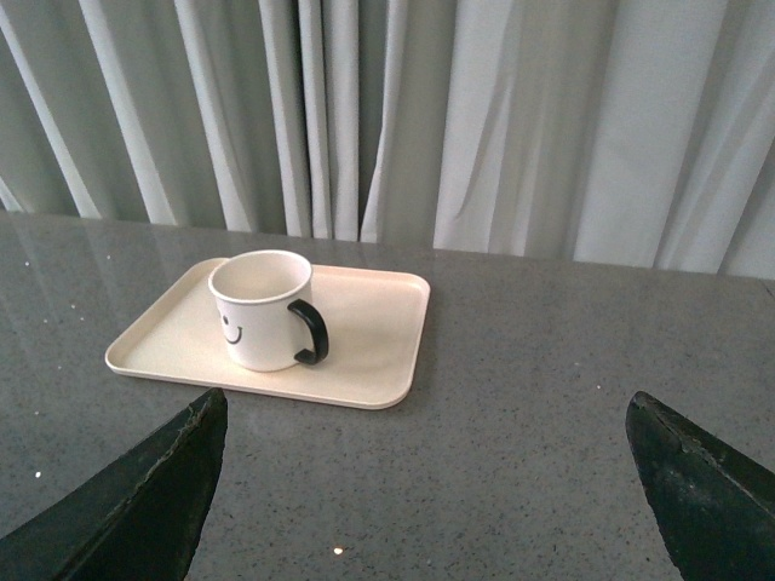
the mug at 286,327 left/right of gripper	left
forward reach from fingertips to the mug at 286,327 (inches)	11.2
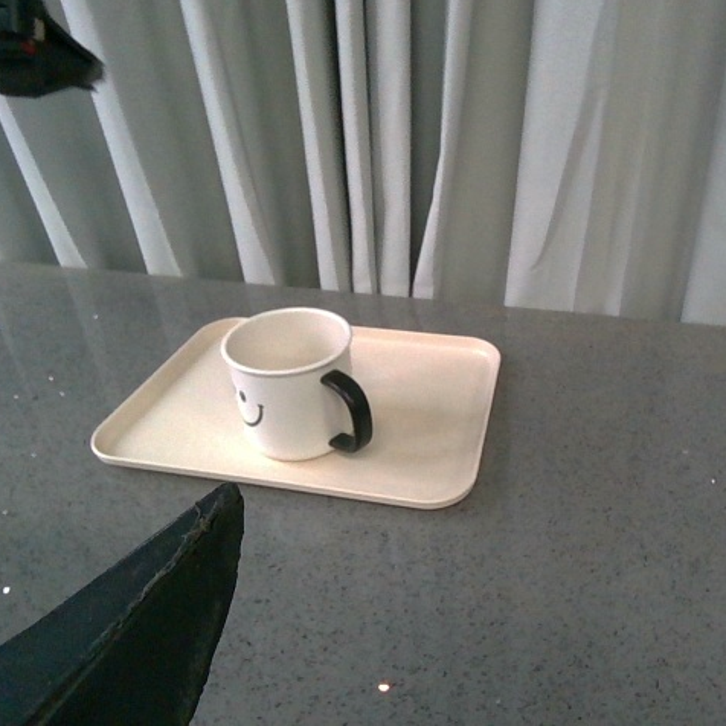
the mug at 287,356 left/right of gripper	left
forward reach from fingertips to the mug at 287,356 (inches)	14.1
